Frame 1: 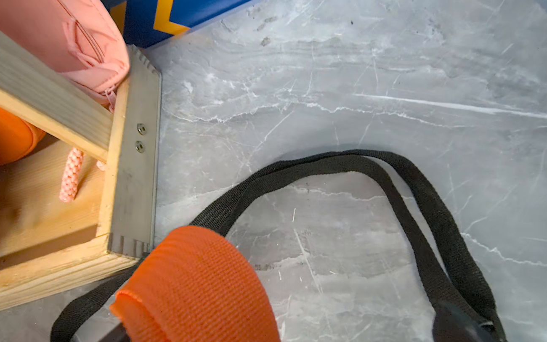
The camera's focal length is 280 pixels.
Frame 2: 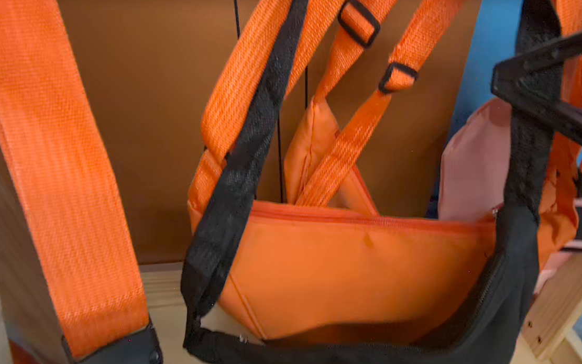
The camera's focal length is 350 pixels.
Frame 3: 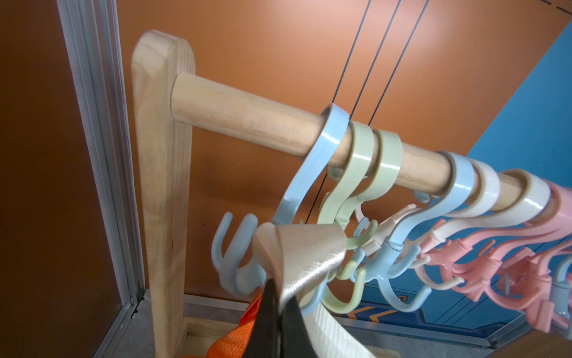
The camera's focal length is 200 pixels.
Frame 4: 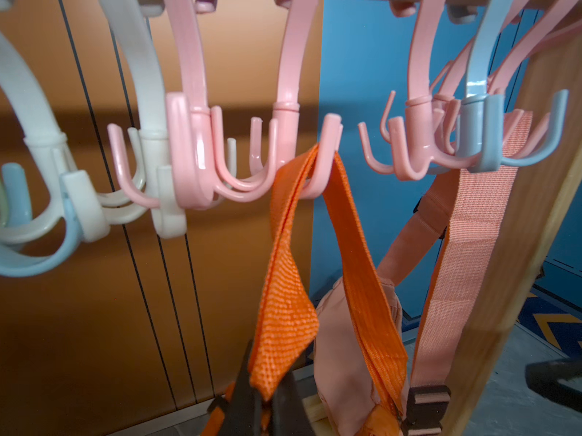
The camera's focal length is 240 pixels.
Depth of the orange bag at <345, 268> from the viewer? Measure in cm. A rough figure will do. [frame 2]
28

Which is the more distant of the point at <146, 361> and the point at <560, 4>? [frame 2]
point at <146, 361>

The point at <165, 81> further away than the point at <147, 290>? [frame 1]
yep

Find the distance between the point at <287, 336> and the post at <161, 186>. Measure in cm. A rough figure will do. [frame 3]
11

